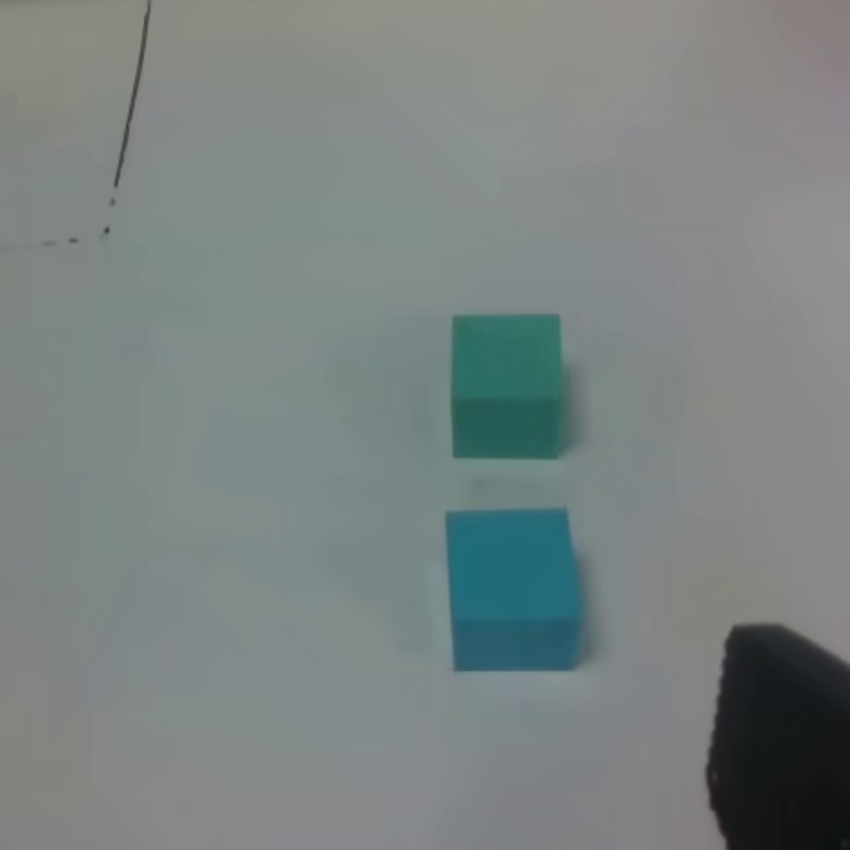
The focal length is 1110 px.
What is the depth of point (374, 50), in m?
0.606
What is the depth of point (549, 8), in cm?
61.0
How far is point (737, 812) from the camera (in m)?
0.115
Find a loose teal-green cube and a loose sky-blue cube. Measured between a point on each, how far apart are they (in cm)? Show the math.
Loose teal-green cube: at (509, 385), depth ≈ 40.4 cm
Loose sky-blue cube: at (513, 590), depth ≈ 35.2 cm
Offset across the image ≈ 6.7 cm
Depth offset = 40.4 − 35.2 = 5.2 cm
Straight-line distance = √(offset across the image² + depth offset²) = √(6.7² + 5.2²) = 8.5 cm
